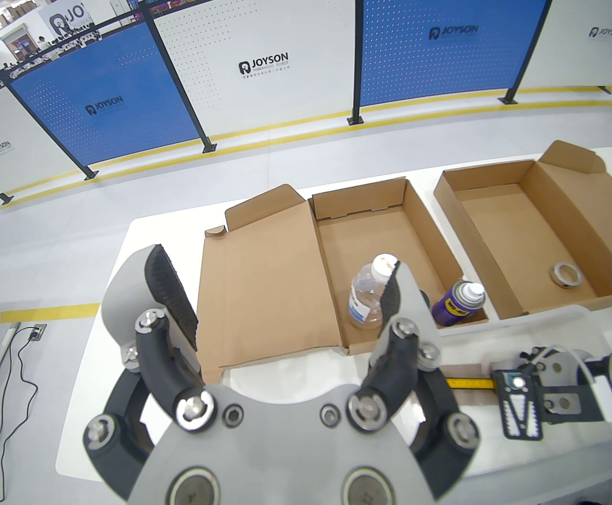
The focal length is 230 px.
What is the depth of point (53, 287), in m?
1.616
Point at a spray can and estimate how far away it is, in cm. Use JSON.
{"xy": [459, 302], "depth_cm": 31.1}
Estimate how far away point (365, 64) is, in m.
1.809
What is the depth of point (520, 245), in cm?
43.0
